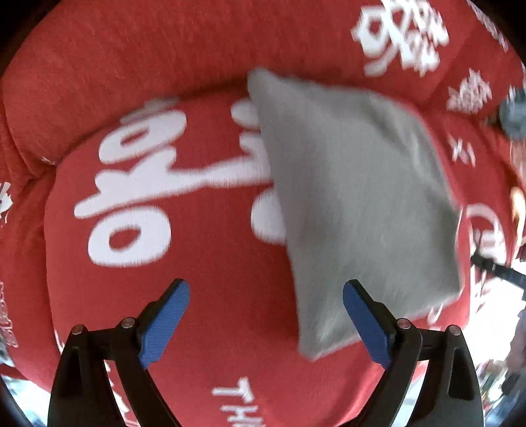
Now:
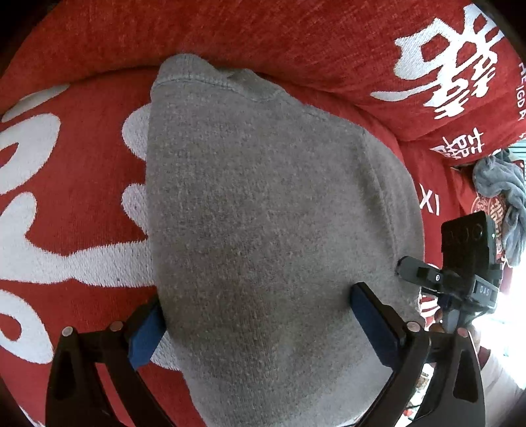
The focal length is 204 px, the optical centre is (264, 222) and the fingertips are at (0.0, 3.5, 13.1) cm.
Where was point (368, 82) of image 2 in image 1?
[356, 66]
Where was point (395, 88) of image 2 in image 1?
[374, 64]
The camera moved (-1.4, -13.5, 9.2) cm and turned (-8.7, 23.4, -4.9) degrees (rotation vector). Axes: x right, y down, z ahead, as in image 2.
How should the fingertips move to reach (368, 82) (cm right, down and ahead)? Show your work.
In image 1: (356, 66)
Lens distortion: too large to triangulate
Estimated depth ≈ 11.6 cm
Right of the camera ≈ 8.2 cm
Down from the camera ≈ -11.1 cm
Offset = (right, down, depth) - fingertips = (8.2, -11.1, 11.6) - (0.0, 3.5, 13.1) = (8.2, -14.6, -1.5) cm
Is that point where the fingertips would close? no
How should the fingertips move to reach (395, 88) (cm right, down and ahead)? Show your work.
In image 1: (374, 64)
Lens distortion: too large to triangulate
Estimated depth ≈ 11.4 cm
Right of the camera ≈ 11.0 cm
Down from the camera ≈ -11.2 cm
Offset = (right, down, depth) - fingertips = (11.0, -11.2, 11.4) - (0.0, 3.5, 13.1) = (11.0, -14.7, -1.7) cm
Is that point where the fingertips would close? no
